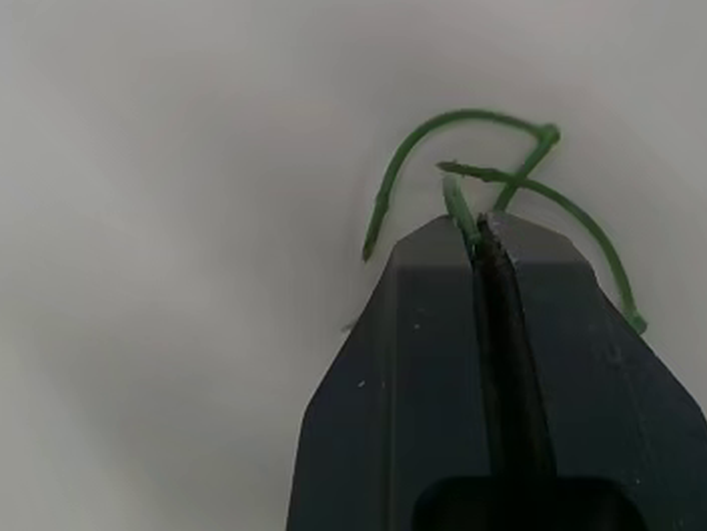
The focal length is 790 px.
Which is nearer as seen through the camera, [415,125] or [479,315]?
[479,315]

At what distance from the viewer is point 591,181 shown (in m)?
0.135

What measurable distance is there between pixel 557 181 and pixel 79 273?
8.0cm

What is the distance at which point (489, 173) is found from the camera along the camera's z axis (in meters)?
0.136

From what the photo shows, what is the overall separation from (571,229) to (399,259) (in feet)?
0.212

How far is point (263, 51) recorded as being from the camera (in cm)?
14.2

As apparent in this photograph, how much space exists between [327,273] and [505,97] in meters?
0.047

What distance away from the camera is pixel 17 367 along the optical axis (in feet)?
0.397

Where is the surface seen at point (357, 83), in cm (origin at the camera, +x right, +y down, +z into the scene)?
(0.1, -3.3, 14.0)

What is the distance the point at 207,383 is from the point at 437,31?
0.076 meters

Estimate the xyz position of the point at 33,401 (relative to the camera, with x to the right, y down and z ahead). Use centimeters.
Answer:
(-4.6, 1.9, 11.9)

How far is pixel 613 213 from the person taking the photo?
13.3 cm

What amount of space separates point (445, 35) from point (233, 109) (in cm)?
4.2

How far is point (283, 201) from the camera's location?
0.132 meters

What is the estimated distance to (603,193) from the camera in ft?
0.440

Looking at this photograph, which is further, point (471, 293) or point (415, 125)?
point (415, 125)

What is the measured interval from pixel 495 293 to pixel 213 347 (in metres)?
0.060

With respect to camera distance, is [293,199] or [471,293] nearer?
[471,293]

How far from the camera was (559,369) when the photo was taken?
64 millimetres

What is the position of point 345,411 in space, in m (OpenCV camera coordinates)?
(0.000, 0.012, 0.066)

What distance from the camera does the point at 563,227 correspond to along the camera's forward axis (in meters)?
0.133
